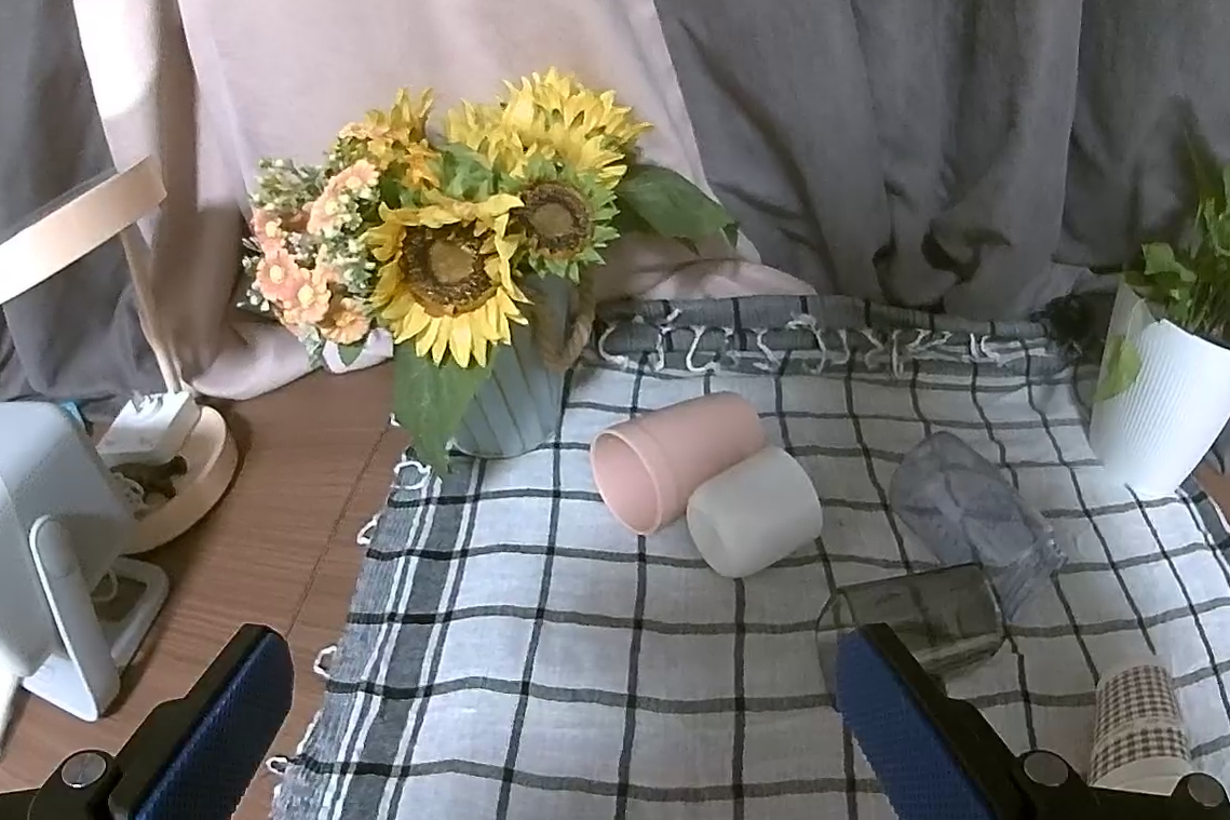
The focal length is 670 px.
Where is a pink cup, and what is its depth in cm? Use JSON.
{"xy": [652, 460], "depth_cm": 40.1}
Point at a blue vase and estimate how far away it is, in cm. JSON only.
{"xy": [514, 412], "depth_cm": 48.9}
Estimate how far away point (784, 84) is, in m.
0.424
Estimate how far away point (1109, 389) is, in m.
0.349
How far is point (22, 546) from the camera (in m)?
0.297
